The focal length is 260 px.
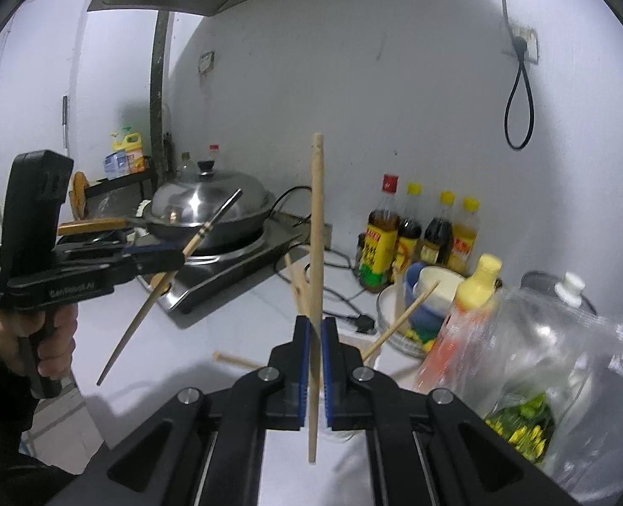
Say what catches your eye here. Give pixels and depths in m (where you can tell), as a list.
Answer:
- desk (192,352): 0.393 m
- plain wooden chopstick (317,234)

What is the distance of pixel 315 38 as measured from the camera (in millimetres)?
516

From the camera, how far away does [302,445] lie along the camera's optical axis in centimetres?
26.8

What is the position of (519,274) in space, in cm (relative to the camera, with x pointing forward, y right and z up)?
(46.2, 49.0, -5.0)

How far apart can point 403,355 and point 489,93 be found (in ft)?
1.832

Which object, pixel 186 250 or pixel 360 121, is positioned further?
pixel 360 121

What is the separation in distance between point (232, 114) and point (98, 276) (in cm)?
83.5

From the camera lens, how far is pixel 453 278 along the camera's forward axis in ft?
1.399

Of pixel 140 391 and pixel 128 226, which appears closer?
pixel 140 391

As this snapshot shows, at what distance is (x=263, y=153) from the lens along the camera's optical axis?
0.764 m

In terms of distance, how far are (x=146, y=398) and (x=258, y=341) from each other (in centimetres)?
22.6

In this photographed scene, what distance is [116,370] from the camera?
0.321 m

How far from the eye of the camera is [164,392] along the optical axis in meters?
0.311

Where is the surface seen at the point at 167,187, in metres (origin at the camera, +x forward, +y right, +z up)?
(0.506, -0.326, 0.148)

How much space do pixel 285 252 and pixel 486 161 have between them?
54.7cm

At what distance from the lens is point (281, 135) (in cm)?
70.1

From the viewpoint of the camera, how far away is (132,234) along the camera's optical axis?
0.602 meters

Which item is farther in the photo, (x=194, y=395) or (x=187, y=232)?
(x=187, y=232)
